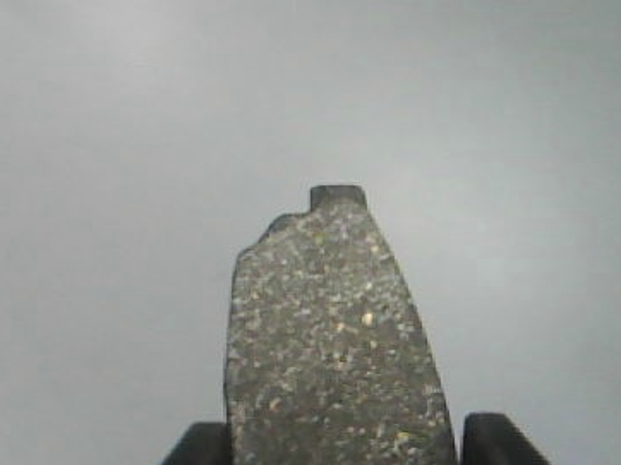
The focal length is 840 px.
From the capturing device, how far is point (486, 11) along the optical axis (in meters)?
1.378

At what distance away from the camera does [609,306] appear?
1.094 meters

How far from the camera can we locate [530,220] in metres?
1.143

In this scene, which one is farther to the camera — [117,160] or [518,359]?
[117,160]

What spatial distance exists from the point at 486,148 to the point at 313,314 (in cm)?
110.4

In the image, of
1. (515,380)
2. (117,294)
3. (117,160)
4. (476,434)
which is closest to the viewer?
(476,434)

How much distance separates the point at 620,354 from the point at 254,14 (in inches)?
29.12

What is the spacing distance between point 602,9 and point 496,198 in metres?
0.460

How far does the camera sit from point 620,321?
108.6 cm

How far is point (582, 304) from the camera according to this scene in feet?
3.591

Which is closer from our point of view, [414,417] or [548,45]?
[414,417]

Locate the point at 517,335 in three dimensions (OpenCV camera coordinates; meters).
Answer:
(0.265, 0.132, 1.070)

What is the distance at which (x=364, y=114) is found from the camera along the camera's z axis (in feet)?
4.054

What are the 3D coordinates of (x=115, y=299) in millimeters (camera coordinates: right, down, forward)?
(-268, 93, 1175)

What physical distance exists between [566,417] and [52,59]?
1104 mm

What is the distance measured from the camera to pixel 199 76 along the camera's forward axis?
4.242ft

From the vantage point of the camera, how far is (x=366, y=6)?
4.693 ft

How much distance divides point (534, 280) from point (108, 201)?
2.044 ft

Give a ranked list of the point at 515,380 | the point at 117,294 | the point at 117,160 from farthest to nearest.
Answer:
the point at 117,160, the point at 117,294, the point at 515,380

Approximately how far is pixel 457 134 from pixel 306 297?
3.641 feet

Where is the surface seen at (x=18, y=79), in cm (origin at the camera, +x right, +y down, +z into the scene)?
(-50.6, -26.4, 150.7)

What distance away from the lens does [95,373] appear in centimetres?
113.0

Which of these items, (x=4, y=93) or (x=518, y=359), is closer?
(x=518, y=359)
